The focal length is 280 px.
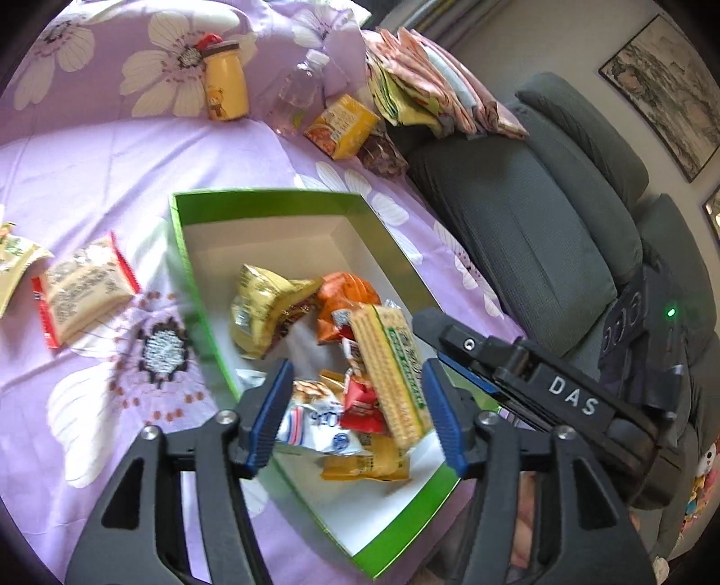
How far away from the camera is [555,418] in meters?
0.07

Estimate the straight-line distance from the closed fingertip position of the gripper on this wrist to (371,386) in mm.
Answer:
52

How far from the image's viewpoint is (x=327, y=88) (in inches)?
16.25

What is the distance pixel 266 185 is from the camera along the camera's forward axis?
12.29 inches

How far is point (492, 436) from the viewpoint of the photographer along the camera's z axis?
65mm

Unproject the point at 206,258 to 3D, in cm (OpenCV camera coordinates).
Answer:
(-13.7, -3.1, 21.5)

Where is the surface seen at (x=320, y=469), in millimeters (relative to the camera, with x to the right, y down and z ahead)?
(-31, 132, 177)

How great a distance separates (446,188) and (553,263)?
32.3cm

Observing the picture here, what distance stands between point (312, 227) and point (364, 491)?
265 millimetres

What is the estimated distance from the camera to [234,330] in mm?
190

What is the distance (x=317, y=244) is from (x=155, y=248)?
0.582 ft

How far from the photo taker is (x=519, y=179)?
0.58 metres

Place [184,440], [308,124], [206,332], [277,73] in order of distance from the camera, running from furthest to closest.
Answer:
[308,124], [277,73], [206,332], [184,440]

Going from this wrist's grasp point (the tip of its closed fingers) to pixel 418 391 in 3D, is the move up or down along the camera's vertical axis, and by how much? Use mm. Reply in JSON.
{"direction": "down", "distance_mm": 29}

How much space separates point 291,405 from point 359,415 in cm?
4.4

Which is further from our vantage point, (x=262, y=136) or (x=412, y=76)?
(x=412, y=76)

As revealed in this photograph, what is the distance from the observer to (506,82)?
755 mm

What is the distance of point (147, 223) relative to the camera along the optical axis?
194 millimetres

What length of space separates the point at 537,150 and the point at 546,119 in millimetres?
168

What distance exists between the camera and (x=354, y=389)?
0.17 metres

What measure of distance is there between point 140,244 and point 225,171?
0.15m

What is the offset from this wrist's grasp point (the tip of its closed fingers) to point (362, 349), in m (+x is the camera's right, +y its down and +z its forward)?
(0.001, 0.001, 0.049)

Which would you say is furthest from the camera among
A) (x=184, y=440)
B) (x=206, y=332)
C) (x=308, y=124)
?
(x=308, y=124)

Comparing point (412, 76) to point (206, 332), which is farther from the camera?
point (412, 76)

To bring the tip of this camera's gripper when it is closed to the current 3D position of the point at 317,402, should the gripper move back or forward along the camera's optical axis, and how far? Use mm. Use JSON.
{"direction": "forward", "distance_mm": 29}

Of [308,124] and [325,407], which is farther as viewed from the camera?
[308,124]

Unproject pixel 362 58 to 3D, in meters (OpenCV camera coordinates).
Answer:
(0.004, -0.467, 0.398)
